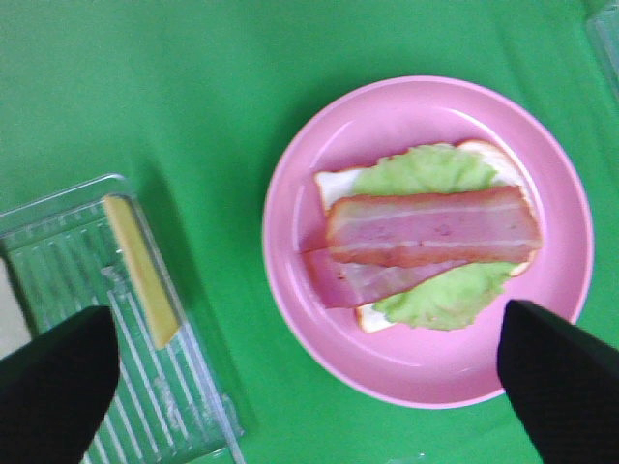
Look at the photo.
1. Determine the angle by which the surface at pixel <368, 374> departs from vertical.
37°.
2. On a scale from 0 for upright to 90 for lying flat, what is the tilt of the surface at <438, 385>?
44°.
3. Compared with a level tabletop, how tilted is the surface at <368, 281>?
11°.
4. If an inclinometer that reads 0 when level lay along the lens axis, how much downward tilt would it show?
85°.
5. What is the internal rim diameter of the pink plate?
20 cm.
